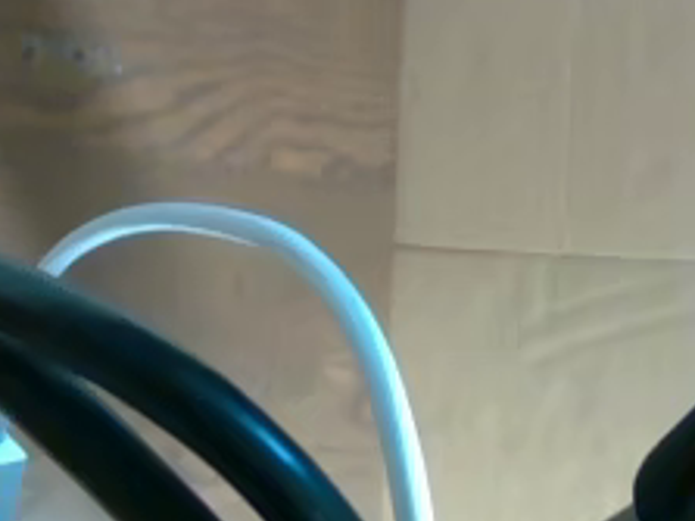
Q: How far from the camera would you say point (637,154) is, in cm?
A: around 92.5 cm
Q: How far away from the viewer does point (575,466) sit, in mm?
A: around 955 mm
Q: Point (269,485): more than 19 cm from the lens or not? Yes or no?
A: no
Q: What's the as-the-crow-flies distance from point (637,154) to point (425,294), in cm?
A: around 24.4 cm
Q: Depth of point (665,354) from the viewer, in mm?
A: around 920 mm
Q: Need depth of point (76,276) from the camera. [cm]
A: around 55.3 cm
